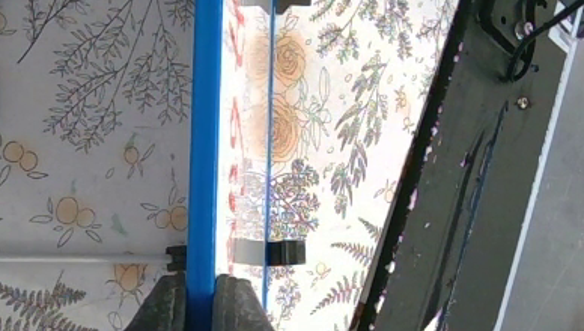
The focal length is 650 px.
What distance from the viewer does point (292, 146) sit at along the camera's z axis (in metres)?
0.38

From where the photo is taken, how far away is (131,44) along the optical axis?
1.049 feet

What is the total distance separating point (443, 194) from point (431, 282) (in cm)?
6.1

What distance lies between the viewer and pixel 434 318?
45.4 cm

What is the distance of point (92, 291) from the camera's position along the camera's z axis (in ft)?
0.98

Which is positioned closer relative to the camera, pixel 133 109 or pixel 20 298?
pixel 20 298

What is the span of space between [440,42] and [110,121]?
0.25 meters

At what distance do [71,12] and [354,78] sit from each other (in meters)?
0.18

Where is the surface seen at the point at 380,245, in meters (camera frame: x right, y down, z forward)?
(0.055, 0.053, 0.425)

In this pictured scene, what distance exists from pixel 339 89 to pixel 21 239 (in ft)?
0.70

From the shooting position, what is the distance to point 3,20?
0.920ft

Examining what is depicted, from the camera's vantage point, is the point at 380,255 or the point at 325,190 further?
the point at 380,255

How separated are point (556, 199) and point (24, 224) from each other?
16.85 inches

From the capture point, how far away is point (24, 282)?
0.918ft

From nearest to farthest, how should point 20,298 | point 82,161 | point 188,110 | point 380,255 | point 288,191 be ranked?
point 20,298
point 82,161
point 188,110
point 288,191
point 380,255

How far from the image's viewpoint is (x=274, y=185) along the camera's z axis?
37.3 centimetres

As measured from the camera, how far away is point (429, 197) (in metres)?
0.46

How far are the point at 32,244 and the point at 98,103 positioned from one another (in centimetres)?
7.5

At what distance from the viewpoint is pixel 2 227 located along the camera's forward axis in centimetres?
27.5

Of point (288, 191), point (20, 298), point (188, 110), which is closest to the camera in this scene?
point (20, 298)

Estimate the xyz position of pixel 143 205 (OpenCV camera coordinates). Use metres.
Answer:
(-0.075, 0.020, 0.319)

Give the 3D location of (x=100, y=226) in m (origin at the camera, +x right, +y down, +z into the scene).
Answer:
(-0.093, 0.030, 0.304)
